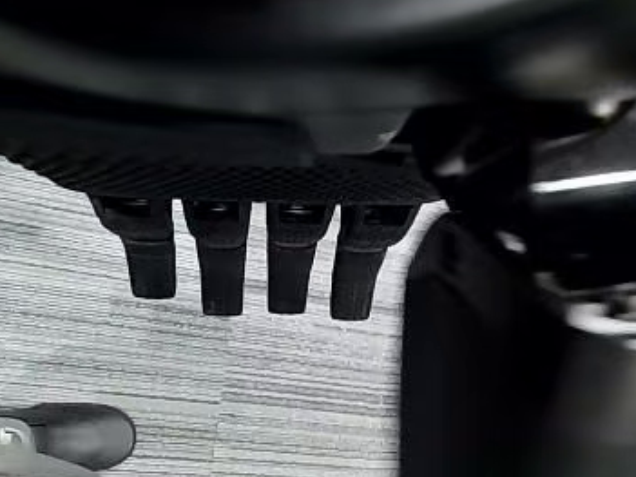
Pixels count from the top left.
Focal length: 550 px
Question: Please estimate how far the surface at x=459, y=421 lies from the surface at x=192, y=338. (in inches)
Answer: They're about 21.4 in apart.

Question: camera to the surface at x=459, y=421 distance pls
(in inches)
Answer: Looks like 2.6 in.

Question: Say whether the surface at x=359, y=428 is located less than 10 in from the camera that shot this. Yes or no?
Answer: no

